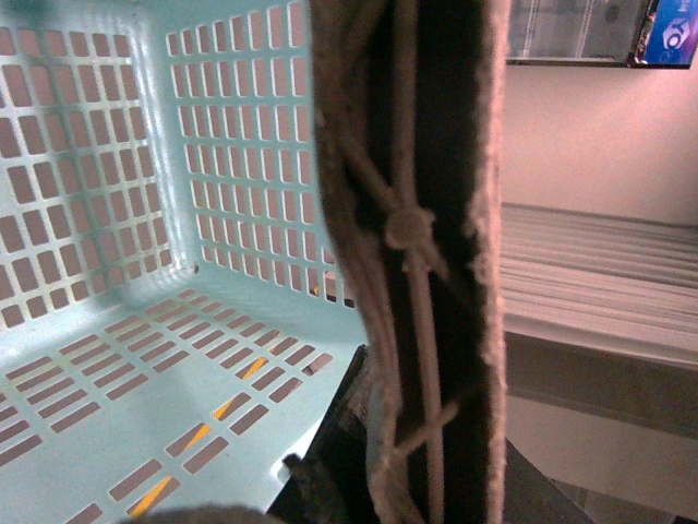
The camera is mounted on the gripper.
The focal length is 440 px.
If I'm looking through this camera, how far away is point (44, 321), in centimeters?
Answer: 28.5 centimeters
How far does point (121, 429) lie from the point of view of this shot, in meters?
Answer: 0.236 meters
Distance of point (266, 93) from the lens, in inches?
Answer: 10.7 inches
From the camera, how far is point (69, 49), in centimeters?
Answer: 26.0 centimeters
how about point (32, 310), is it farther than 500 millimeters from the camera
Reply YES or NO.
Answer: NO
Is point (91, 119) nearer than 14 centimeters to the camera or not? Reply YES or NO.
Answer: NO
